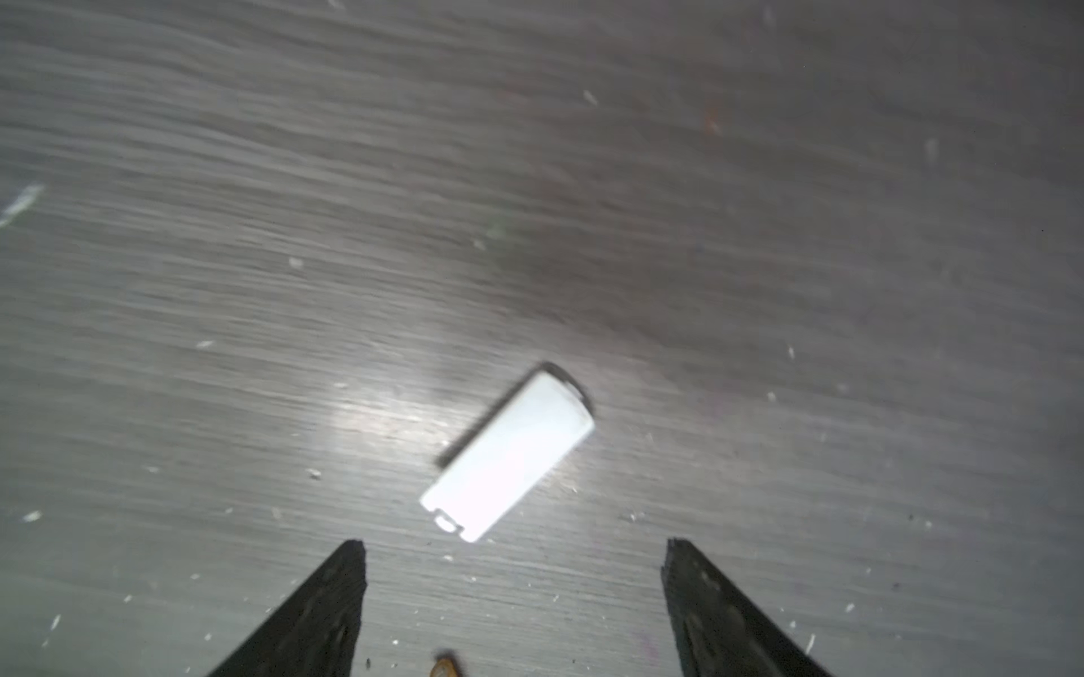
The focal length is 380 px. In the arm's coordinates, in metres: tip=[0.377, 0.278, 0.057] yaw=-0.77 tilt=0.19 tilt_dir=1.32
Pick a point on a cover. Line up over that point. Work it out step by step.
Cover: pixel (507, 452)
Going straight down, the gripper lands at: (523, 470)
Error right in the picture ≈ -0.006 m
Error up in the picture ≈ 0.006 m
Picture right, in the arm's axes = (cos(yaw), sin(yaw)) = (cos(-0.77), sin(-0.77)) = (0.718, -0.696)
Picture up, in the arm's axes = (-sin(yaw), cos(yaw)) = (0.696, 0.718)
Move = error right * picture right + error up * picture up = -0.006 * (0.718, -0.696) + 0.006 * (0.696, 0.718) = (0.000, 0.008) m
New position = tip + move = (0.377, 0.278) + (0.000, 0.008) = (0.377, 0.286) m
Length of the move = sqrt(0.000^2 + 0.008^2) = 0.008 m
Lined up already (within 0.02 m)? 0.008 < 0.02, so yes
